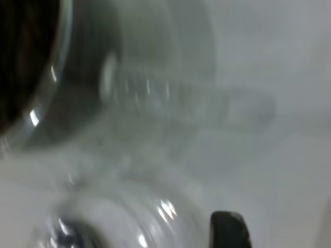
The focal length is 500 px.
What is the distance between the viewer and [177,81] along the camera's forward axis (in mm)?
225

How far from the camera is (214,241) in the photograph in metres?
0.11

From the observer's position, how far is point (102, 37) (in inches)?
7.12

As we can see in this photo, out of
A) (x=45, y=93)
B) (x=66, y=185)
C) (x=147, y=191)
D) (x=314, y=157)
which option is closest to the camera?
(x=45, y=93)

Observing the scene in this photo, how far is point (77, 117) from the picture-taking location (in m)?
0.18

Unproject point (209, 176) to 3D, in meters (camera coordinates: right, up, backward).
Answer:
(0.019, -0.022, -0.211)

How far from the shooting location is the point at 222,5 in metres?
0.22

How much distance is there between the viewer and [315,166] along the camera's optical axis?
188mm

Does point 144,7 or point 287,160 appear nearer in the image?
point 287,160

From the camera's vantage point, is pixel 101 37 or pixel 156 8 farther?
pixel 156 8

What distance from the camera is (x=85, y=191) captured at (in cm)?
24.6

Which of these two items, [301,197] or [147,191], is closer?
[301,197]

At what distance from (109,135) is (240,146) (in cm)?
6.8

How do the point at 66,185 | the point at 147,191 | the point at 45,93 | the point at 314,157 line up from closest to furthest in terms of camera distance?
the point at 45,93 < the point at 314,157 < the point at 147,191 < the point at 66,185

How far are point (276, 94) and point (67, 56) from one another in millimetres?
85

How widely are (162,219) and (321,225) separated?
0.223ft

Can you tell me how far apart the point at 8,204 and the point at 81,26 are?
0.475ft

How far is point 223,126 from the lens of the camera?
210 millimetres

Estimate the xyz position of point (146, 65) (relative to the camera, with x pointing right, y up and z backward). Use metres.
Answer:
(-0.009, 0.028, -0.234)

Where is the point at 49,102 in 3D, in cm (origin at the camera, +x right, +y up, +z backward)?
(-3.9, 0.7, -16.6)

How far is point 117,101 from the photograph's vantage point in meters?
0.20

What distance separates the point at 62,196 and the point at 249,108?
10.9cm

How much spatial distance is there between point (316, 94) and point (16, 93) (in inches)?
4.38
